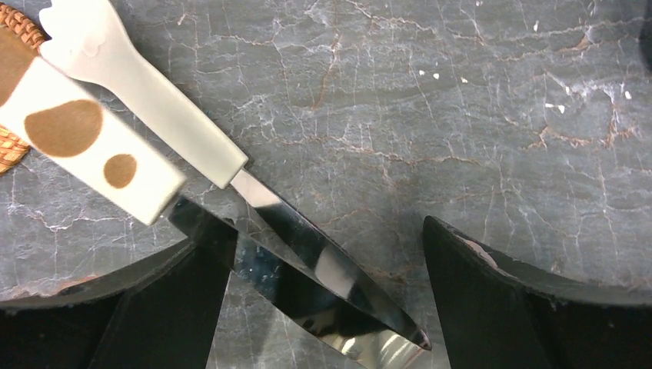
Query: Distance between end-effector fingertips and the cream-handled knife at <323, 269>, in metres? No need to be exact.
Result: Something like 0.02 m.
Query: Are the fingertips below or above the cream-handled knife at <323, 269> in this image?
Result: The fingertips appear above the cream-handled knife at <323, 269> in the image.
